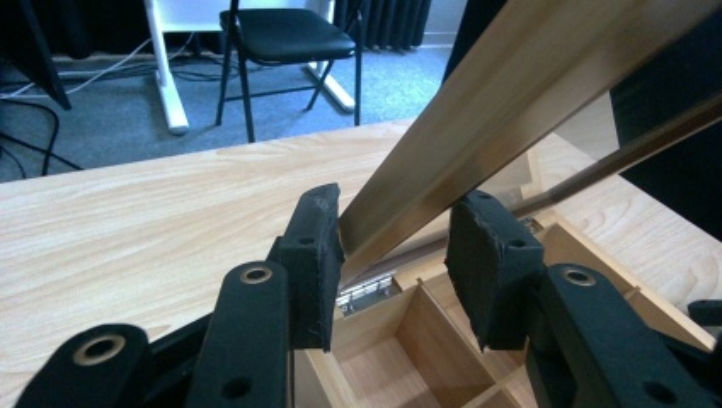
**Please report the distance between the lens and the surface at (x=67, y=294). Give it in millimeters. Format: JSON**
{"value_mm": 259}

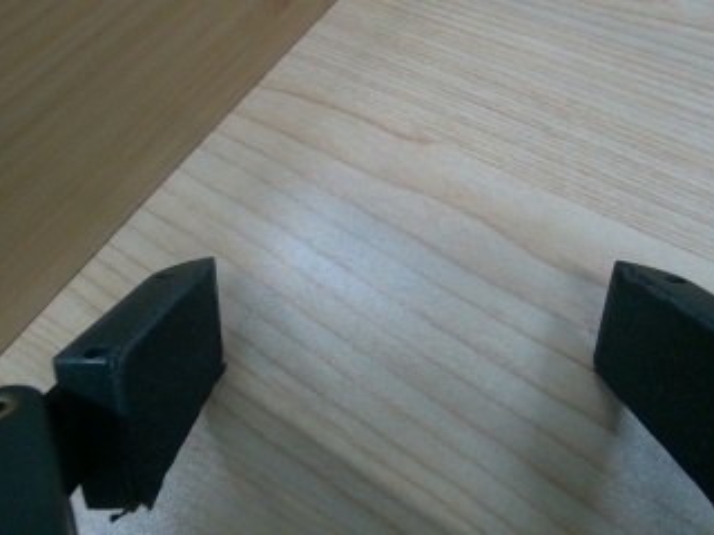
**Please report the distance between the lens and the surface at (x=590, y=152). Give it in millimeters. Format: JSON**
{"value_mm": 133}

